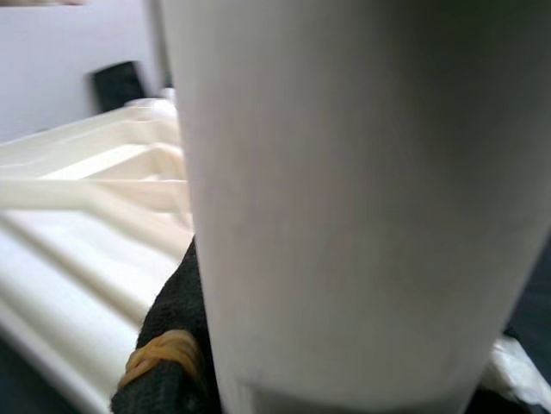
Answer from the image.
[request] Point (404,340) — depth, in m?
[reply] 0.062 m
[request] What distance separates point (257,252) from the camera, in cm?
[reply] 6.1 cm
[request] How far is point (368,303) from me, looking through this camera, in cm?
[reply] 5.9 cm
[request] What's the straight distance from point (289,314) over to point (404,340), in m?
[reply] 0.021 m
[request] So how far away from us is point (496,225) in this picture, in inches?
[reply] 2.2 in
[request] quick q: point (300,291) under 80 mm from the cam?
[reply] yes
